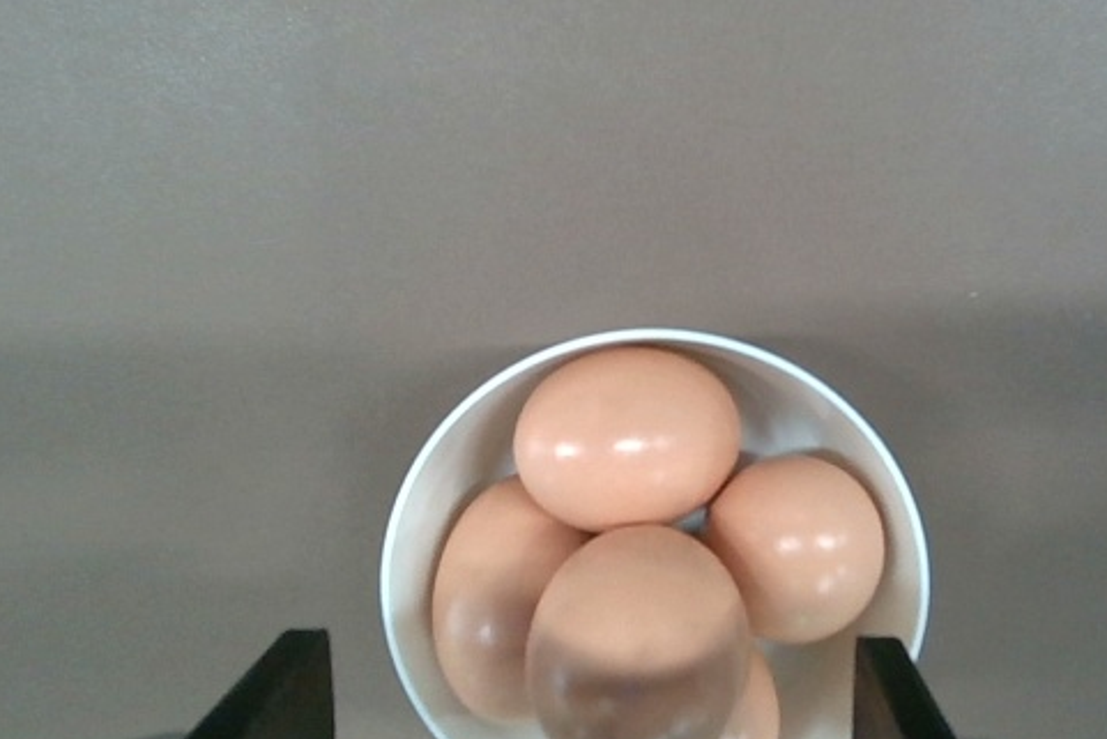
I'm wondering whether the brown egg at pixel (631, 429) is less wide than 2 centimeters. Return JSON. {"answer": false}
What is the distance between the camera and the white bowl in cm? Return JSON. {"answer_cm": 21.2}
